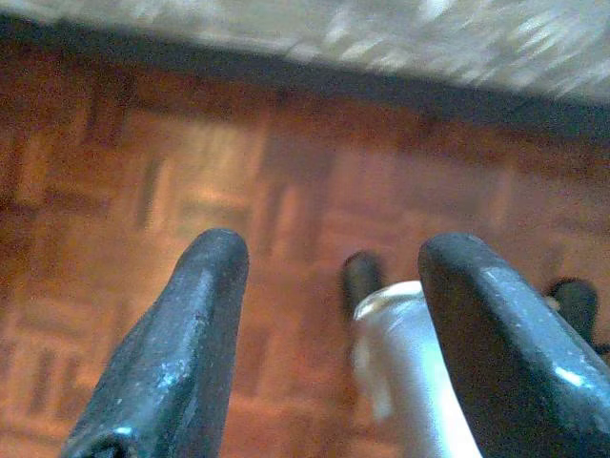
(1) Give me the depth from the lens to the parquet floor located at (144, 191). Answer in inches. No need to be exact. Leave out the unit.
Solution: 28
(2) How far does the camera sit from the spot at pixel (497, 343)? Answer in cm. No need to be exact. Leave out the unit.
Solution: 7
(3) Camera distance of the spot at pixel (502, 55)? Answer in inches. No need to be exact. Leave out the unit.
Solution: 15
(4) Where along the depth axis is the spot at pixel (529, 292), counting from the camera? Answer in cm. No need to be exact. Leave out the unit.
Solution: 7
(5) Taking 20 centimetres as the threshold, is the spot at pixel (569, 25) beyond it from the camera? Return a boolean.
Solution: True
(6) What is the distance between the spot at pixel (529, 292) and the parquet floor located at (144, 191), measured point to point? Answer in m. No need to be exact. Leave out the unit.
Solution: 0.73
